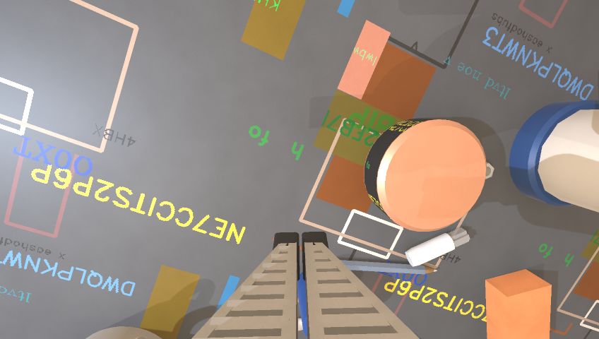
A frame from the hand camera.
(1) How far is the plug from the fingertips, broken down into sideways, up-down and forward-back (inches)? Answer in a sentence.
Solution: Relative to the gripper's fingertips, the plug is positioned 5 inches right, 3 inches down and 4 inches forward.
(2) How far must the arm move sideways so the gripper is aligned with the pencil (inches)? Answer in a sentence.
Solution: Seen from the wrist camera, the pencil is offset from the fingertips by 3 inches right.
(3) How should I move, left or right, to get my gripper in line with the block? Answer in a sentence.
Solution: With the gripper as reference, the block sits to the right.
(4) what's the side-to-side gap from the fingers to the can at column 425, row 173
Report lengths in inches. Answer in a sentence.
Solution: Compared with the fingertips, the can at column 425, row 173 sits off to the side by 4 inches right.
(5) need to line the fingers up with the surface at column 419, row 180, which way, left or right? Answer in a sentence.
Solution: Relative to the end effector, the surface at column 419, row 180 falls on the right.
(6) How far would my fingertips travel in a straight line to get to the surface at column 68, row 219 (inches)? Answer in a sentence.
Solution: The separation between the fingertips and the surface at column 68, row 219 measures 8 inches.
